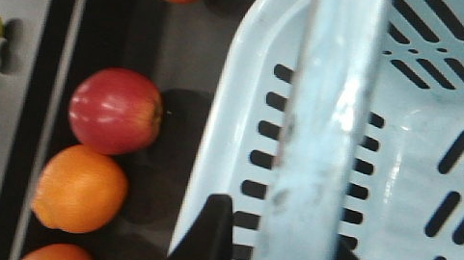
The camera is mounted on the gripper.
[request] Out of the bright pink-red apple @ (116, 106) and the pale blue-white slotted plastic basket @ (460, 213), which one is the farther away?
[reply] bright pink-red apple
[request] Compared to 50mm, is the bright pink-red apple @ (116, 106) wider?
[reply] yep
